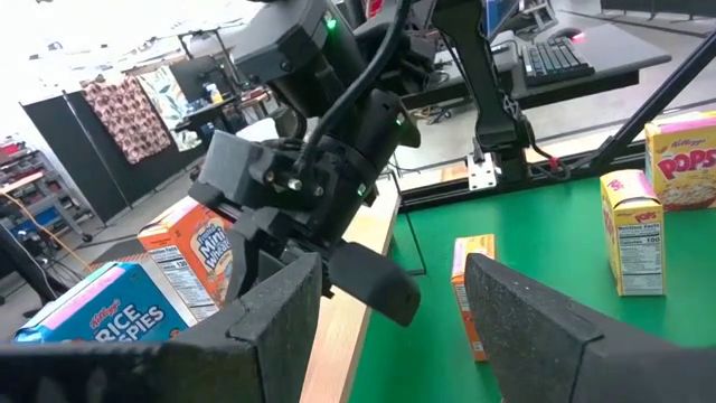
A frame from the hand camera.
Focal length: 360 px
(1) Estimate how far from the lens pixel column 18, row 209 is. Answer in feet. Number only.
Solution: 8.3
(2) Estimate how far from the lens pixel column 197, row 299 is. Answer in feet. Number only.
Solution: 1.2
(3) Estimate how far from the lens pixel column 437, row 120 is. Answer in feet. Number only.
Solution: 13.7
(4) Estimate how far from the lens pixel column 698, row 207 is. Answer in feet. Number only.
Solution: 1.6
